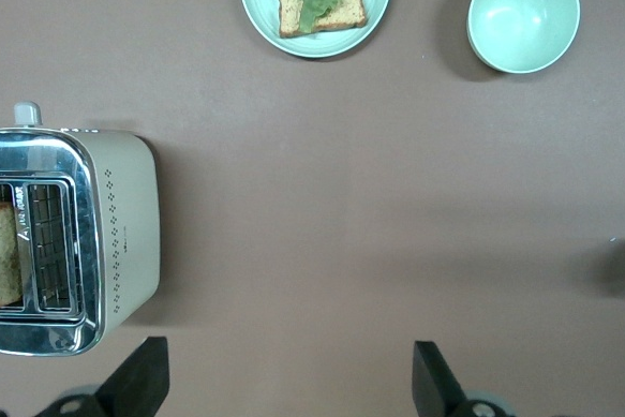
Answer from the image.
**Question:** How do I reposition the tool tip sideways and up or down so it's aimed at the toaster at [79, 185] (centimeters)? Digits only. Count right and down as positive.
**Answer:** [-24, -6]

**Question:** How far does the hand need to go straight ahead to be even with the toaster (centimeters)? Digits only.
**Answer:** 27

